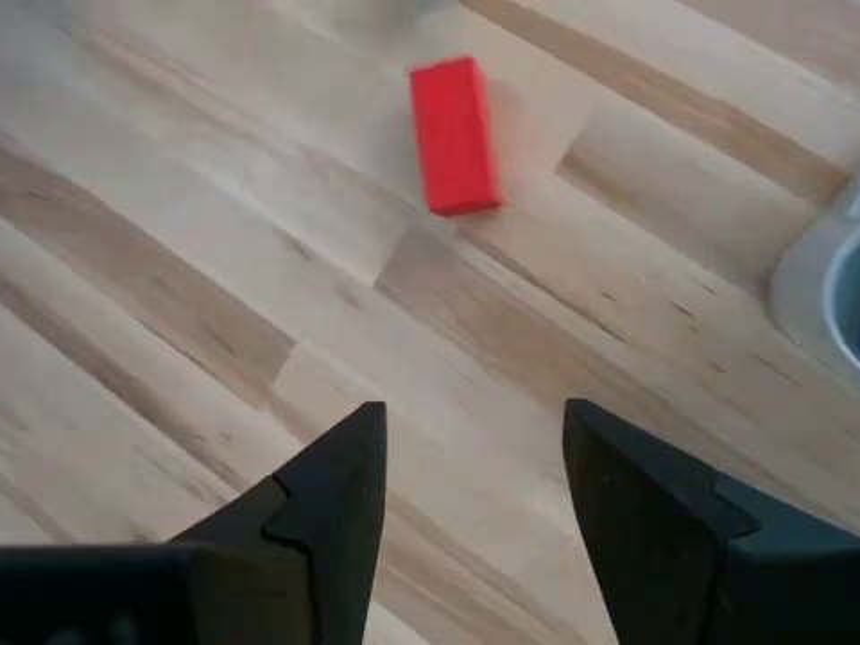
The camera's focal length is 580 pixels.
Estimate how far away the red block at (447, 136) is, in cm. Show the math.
Actual size ≈ 3.2 cm
Opposite edges: (415, 142), (491, 130)
Size in the image = √((491 - 415)² + (142 - 130)²) = 77 px
Depth = focal length · actual size / size in the image = 580 · 3.2 / 77 = 24.1 cm
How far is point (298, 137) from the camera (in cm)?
29.2
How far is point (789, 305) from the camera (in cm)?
22.1
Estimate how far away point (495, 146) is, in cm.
27.1
